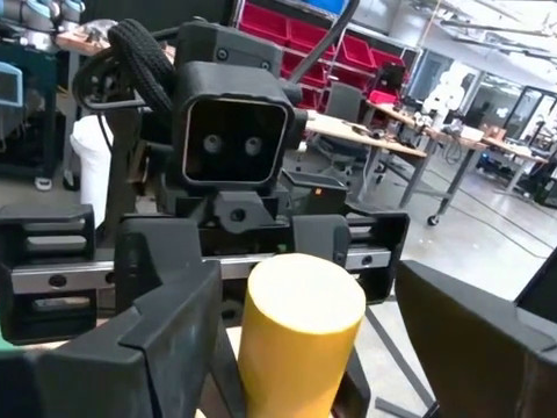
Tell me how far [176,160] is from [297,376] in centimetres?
10.9

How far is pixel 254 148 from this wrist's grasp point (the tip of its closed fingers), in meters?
0.082

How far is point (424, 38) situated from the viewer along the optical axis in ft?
18.108

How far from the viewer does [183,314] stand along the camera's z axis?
0.073 meters

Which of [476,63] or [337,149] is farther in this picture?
[476,63]

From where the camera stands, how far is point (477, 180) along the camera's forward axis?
660.8 centimetres

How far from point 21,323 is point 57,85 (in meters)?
2.718

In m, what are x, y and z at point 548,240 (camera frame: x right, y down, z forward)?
(3.490, 0.415, 4.848)

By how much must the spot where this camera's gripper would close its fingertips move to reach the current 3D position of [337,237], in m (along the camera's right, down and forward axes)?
(0.016, -0.007, 0.054)

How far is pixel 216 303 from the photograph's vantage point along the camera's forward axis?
9.7 cm

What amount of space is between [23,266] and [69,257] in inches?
0.61

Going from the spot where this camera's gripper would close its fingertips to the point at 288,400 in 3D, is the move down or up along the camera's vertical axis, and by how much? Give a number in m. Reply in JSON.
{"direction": "down", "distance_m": 0.029}

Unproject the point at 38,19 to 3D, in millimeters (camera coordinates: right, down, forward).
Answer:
(-1424, -1126, 2201)

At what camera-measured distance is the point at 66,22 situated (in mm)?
2621

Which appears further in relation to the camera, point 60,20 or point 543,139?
point 543,139

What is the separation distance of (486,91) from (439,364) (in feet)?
22.397

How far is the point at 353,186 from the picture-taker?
4.323 meters

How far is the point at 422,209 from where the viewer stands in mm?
4552

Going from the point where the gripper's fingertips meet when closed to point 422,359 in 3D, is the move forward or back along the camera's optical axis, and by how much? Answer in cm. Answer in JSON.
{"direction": "back", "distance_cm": 2.0}

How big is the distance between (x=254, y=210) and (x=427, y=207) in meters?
4.871

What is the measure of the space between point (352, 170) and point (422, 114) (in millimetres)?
1122

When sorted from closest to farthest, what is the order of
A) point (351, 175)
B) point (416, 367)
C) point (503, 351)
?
point (503, 351) < point (416, 367) < point (351, 175)

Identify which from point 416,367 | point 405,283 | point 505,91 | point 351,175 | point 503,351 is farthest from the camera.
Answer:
point 505,91

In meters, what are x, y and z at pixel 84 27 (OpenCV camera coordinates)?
(-1.375, -1.283, 2.627)

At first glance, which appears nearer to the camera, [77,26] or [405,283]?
[405,283]

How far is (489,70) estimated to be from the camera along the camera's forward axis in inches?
230.42

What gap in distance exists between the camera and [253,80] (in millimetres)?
171
